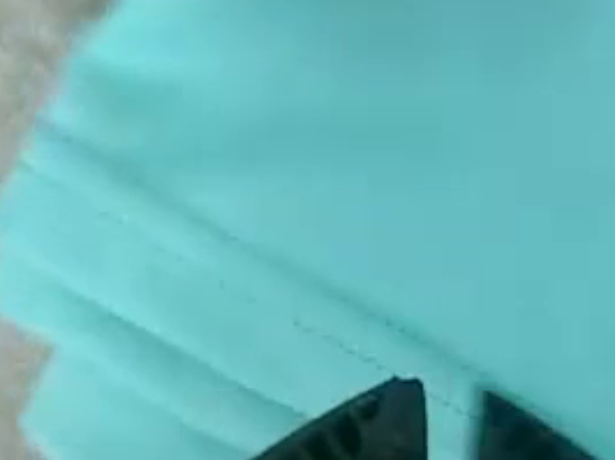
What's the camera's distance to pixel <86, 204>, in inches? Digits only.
7.5
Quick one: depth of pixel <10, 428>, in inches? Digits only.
9.3
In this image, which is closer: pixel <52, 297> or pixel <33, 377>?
pixel <52, 297>
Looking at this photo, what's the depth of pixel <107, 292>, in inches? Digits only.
7.6
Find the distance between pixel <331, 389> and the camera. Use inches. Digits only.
6.9
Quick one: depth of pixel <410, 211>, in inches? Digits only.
6.8
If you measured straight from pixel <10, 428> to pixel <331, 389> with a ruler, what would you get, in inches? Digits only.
3.6
